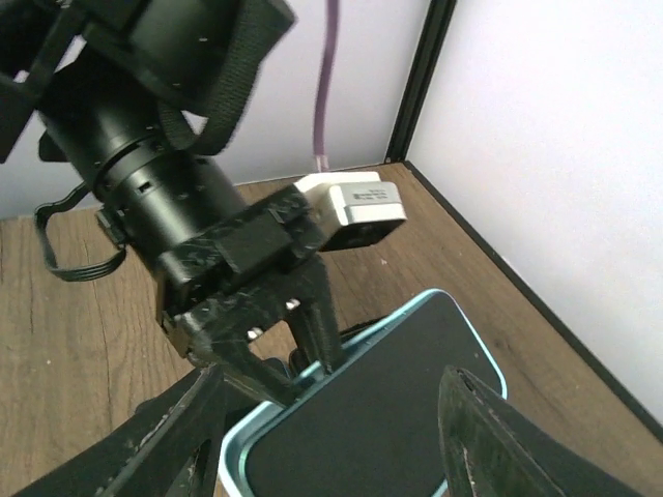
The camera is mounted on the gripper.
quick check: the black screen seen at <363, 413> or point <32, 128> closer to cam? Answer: I'd say the black screen seen at <363, 413>.
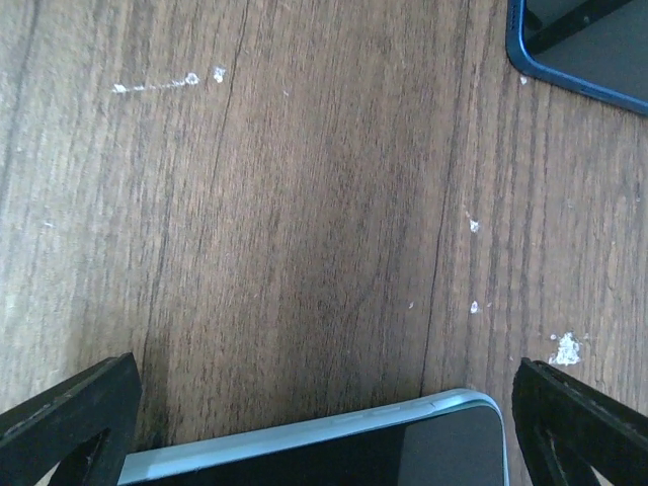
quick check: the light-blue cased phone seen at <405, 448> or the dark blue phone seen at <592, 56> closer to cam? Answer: I'd say the light-blue cased phone.
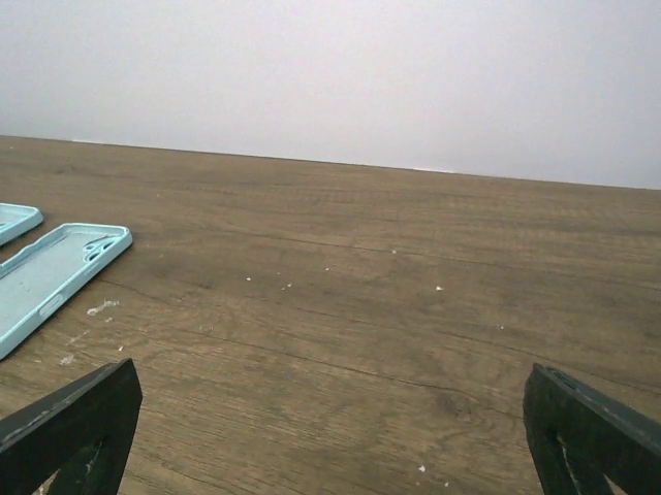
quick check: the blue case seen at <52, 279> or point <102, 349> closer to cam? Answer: I'd say point <102, 349>.
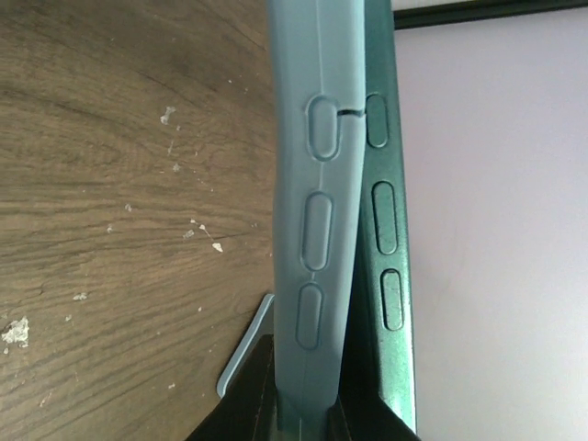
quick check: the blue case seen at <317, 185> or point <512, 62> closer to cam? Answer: I'd say the blue case seen at <317, 185>.
